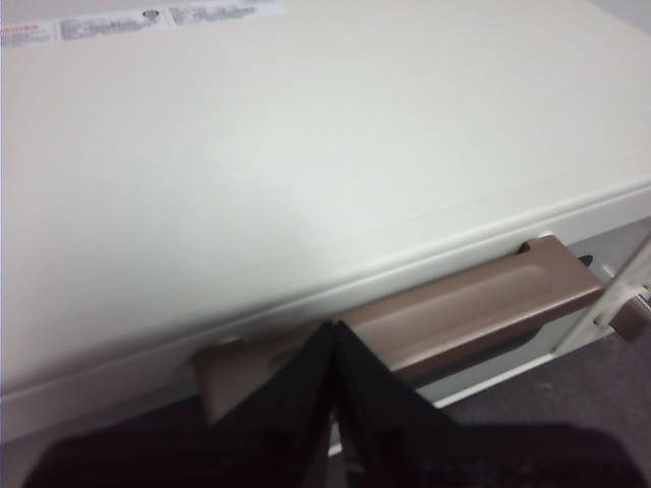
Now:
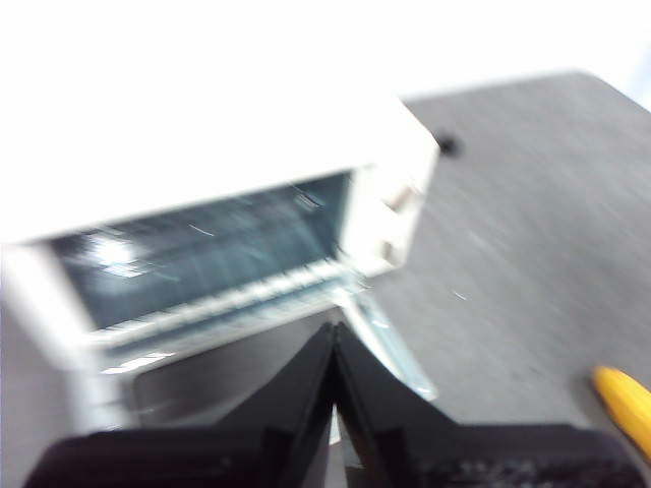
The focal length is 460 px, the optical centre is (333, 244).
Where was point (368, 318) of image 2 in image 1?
hidden
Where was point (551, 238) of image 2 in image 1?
out of view
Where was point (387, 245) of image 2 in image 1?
[627, 310]
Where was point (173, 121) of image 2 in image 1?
[278, 92]
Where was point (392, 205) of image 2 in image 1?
out of view
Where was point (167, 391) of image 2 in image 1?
out of view
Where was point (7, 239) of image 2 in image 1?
out of view
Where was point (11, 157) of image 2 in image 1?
out of view
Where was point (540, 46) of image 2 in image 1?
out of view
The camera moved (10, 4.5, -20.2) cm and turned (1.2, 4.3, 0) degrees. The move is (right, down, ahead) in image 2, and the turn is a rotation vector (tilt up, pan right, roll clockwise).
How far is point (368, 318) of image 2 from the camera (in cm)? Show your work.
Match in image 1: hidden, so can't triangulate
Depth by eye ≈ 48.3 cm
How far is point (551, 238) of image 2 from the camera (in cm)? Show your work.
Match in image 1: out of view, so can't triangulate
Depth by eye ≈ 65.5 cm
